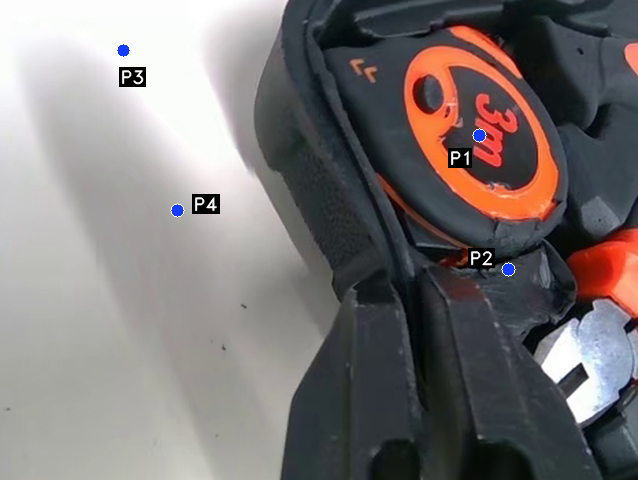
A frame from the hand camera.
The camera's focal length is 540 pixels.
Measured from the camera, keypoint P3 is 124 mm away.
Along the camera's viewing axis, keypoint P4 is 116 mm out.
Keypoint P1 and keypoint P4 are 67 mm apart.
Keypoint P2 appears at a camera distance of 116 mm.
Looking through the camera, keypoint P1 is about 116 mm away.
